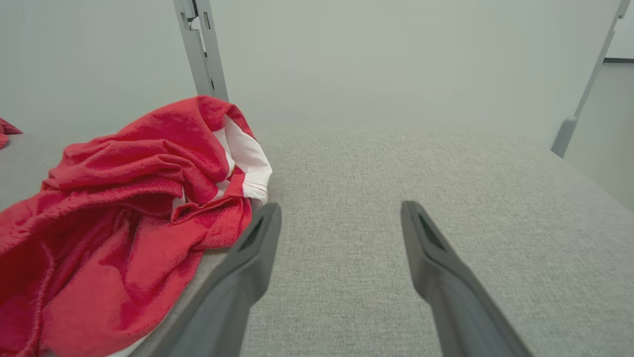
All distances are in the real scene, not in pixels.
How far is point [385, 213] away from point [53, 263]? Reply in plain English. Going straight from point [385, 213] to point [53, 263] covers 25.3 centimetres.
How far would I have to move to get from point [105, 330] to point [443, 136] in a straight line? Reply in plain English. distance from point [105, 330] to point [443, 136] is roughly 42.7 centimetres
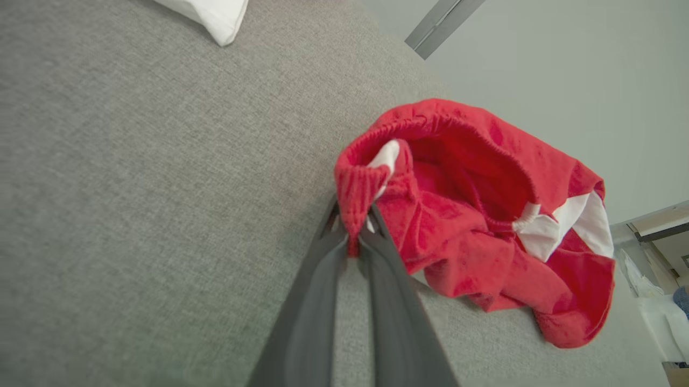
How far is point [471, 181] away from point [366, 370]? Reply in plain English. Going straight from point [471, 181] to point [366, 370] covers 12.9 centimetres.
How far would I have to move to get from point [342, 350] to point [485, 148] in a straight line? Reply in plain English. distance from point [342, 350] to point [485, 148] is roughly 13.6 centimetres
